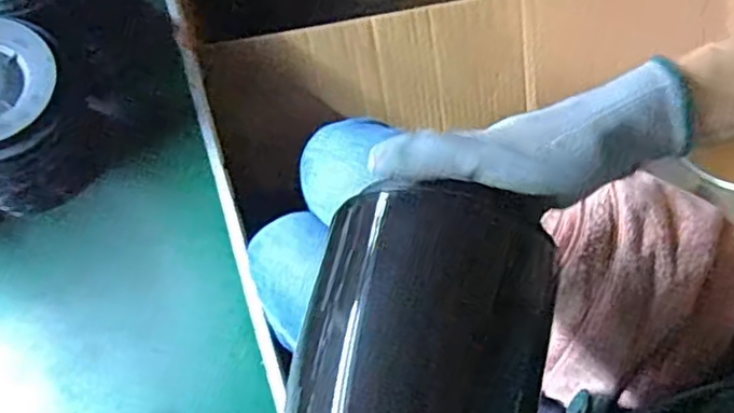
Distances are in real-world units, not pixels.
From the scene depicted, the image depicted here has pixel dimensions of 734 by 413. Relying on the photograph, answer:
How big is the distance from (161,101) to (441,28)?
301 millimetres

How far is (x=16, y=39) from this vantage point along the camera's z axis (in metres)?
0.553

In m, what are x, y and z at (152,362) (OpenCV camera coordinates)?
(-0.185, 0.135, 0.600)

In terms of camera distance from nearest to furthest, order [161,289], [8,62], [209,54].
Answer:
[8,62]
[161,289]
[209,54]

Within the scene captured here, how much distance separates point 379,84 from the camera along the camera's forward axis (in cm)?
75.7

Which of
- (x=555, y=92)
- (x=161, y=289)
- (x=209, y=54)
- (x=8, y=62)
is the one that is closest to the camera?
(x=8, y=62)

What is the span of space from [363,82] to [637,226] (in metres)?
0.371

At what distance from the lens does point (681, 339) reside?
1.575ft

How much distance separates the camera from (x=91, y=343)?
602mm

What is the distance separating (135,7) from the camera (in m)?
0.654

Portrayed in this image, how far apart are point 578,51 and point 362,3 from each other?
0.346 m

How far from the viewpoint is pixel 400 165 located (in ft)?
1.078

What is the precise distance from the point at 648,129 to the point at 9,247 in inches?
22.01

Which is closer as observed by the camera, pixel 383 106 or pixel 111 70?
pixel 111 70

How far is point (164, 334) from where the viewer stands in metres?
0.613

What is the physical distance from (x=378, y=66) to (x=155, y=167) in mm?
258

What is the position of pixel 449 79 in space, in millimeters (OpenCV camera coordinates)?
(93, -142, 762)

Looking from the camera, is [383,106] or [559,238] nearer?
[559,238]

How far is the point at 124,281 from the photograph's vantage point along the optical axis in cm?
63.1

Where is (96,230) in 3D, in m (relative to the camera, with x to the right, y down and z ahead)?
(-0.249, 0.022, 0.646)

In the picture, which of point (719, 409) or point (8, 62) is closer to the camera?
point (719, 409)

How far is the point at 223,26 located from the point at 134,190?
363 millimetres

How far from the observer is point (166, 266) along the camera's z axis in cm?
64.1
